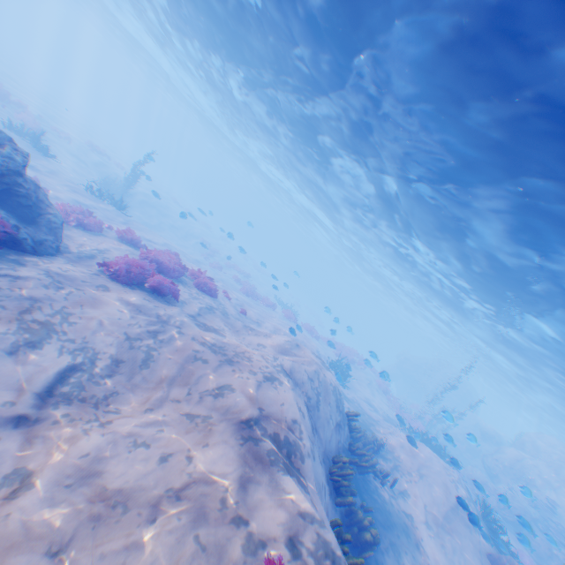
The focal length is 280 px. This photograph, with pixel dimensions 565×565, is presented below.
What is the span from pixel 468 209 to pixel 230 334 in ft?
39.9

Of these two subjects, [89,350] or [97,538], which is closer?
[97,538]

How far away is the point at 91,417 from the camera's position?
4582mm

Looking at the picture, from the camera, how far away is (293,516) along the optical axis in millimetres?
3492

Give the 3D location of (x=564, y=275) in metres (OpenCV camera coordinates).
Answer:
(11.96, -0.28, 11.98)

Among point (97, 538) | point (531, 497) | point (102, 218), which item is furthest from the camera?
point (102, 218)

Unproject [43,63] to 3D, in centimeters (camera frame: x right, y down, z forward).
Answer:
(-6007, -5518, 7106)

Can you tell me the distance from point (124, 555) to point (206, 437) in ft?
5.80

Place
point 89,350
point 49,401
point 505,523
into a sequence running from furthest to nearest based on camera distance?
point 505,523 > point 89,350 > point 49,401

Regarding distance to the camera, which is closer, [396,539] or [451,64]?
[451,64]

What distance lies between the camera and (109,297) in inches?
296

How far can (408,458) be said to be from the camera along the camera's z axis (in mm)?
13484

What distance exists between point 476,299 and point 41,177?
29.6 m

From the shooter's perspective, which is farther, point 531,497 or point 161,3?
point 161,3

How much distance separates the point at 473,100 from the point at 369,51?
4.05m

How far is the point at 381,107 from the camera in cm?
1188

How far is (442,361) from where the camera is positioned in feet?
145

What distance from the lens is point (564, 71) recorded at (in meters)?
6.39

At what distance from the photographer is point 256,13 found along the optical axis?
513 inches

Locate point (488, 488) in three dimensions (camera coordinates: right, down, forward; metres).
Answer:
(14.70, 14.70, 20.14)

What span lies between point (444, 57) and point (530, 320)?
56.1 ft

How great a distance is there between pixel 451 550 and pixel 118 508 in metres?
12.8

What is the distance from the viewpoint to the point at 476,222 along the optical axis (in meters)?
13.5
